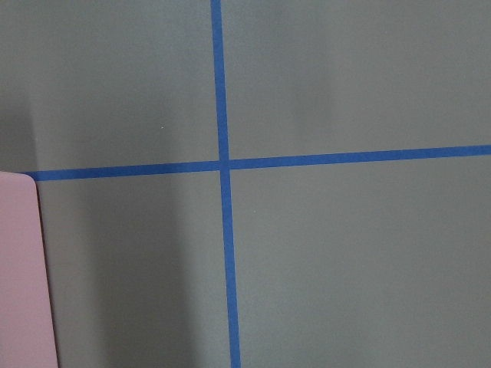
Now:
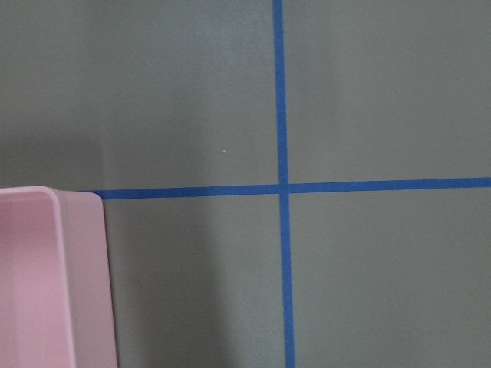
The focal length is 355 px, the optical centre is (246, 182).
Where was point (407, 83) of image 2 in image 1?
[347, 54]
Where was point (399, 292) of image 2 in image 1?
[344, 266]
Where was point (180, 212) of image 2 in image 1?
[118, 192]
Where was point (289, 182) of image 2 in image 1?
[230, 157]
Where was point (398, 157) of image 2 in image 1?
[339, 130]
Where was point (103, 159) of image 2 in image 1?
[36, 139]
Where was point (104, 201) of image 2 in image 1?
[38, 183]
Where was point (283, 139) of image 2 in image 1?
[222, 114]
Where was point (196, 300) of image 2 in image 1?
[138, 283]
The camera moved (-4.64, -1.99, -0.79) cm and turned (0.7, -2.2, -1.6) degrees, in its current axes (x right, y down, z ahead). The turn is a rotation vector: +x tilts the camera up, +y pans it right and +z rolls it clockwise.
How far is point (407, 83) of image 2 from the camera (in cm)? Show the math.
Match in image 1: (347, 54)
Lens distortion: small
Corrected for the turn = (347, 54) rotated by (-0.7, 2.2, 1.6) degrees = (365, 60)
Disparity in x = 365 - 407 = -42 px
Pixels from centre = 365 - 246 = 119 px
Depth = (focal length · move right - pixels from centre · move ahead) / disparity = (355 · (-4.64) - 119 · (-0.79)) / (-42) = (-1647.2 - (-94.01)) / (-42) = -1553.19 / (-42) = 37.0 cm
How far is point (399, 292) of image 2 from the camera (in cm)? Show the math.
Match in image 1: (344, 266)
Lens distortion: small
Corrected for the turn = (344, 266) rotated by (-0.7, 2.2, 1.6) degrees = (357, 275)
Disparity in x = 357 - 399 = -42 px
Pixels from centre = 357 - 246 = 111 px
Depth = (focal length · move right - pixels from centre · move ahead) / disparity = (355 · (-4.64) - 111 · (-0.79)) / (-42) = (-1647.2 - (-87.69)) / (-42) = -1559.51 / (-42) = 37.1 cm
